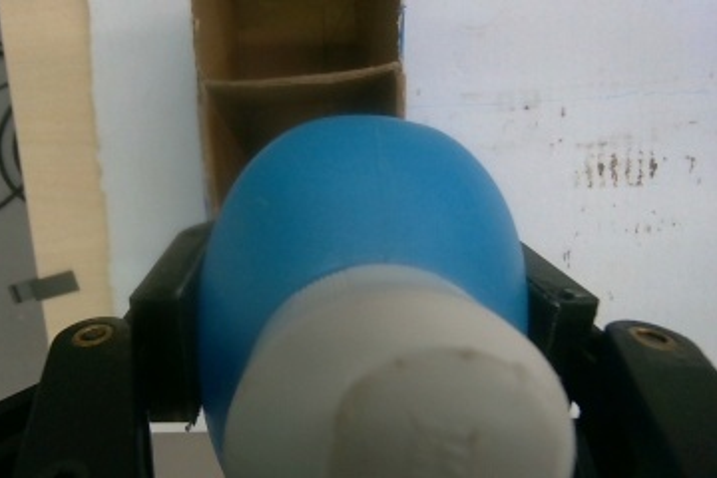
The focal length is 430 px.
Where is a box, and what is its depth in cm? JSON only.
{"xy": [297, 56], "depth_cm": 36.1}
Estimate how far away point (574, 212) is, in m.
0.38
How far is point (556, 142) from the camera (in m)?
0.37
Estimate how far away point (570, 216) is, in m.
0.38
